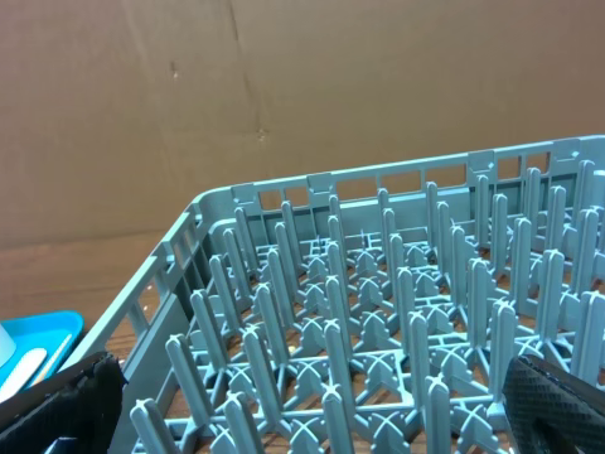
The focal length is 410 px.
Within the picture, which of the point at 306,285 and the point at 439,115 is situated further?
the point at 439,115

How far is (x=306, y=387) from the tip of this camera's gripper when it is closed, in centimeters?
23.2

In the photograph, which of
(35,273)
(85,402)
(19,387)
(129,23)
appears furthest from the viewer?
(35,273)

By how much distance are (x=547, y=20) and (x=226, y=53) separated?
40.8 centimetres

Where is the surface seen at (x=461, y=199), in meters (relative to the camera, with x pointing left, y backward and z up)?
(-0.186, -0.470, 0.032)

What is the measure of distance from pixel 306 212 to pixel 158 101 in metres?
0.28

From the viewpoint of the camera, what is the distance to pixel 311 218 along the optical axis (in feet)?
1.65

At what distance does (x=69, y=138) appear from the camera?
635 mm

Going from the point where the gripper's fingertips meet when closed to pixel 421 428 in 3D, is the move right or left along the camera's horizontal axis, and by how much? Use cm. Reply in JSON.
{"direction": "right", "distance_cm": 7.7}

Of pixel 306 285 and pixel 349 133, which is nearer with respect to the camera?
pixel 306 285

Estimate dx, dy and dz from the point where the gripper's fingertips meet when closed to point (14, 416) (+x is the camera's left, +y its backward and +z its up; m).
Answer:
(0.047, 0.030, 0.005)

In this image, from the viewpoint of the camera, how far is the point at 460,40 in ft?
1.67

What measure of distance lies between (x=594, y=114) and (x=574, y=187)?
0.496 feet

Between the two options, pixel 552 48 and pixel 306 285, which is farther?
pixel 552 48

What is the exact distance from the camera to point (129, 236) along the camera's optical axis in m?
0.69

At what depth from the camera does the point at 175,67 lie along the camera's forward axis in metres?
0.57

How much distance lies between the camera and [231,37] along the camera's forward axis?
1.774ft

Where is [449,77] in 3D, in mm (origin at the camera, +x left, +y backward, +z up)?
(-193, -530, 196)

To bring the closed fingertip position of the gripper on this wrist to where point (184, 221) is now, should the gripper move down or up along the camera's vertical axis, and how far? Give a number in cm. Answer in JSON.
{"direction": "up", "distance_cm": 4.0}

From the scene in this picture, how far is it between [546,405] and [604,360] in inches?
11.23

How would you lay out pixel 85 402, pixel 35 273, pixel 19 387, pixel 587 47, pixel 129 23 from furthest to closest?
1. pixel 35 273
2. pixel 129 23
3. pixel 587 47
4. pixel 19 387
5. pixel 85 402

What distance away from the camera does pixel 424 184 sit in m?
0.47

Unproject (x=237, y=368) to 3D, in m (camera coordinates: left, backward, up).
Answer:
(0.054, -0.344, -0.119)

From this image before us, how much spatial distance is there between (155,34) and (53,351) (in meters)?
0.41

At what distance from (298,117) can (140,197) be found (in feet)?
0.95

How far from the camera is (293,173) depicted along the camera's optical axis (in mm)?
615

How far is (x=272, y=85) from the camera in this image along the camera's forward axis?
0.56 meters
